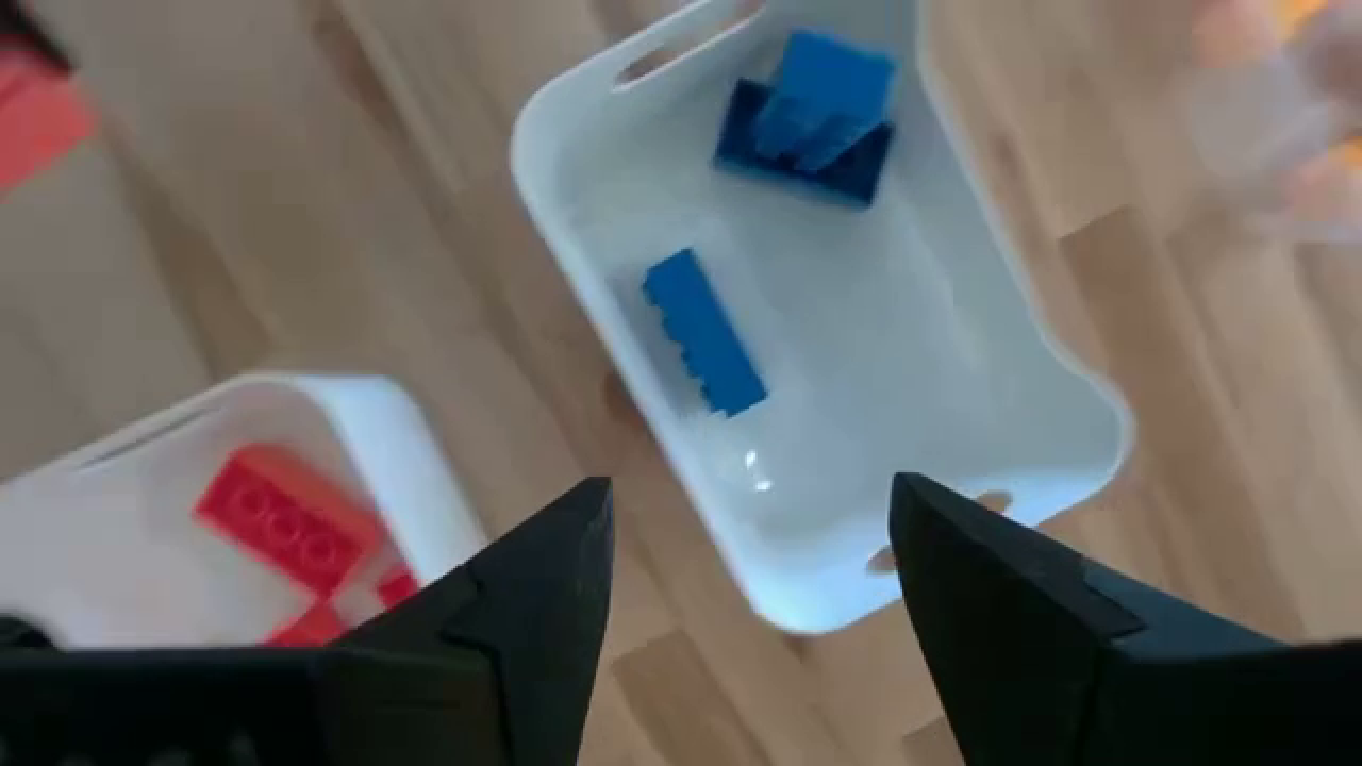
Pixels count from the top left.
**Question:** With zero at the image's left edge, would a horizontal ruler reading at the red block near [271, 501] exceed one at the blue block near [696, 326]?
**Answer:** no

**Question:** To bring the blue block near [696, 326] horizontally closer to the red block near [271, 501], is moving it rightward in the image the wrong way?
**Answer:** yes

